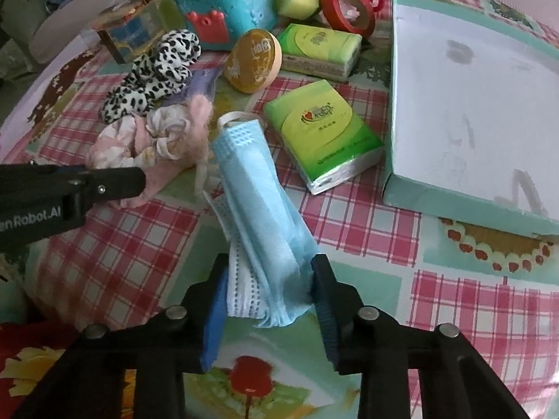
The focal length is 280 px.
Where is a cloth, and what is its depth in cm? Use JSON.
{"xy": [160, 72], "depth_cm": 15.8}
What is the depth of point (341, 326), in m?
0.072
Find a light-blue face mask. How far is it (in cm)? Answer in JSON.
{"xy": [254, 211], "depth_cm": 11.4}
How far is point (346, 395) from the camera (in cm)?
9.3
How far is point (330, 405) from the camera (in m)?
0.092
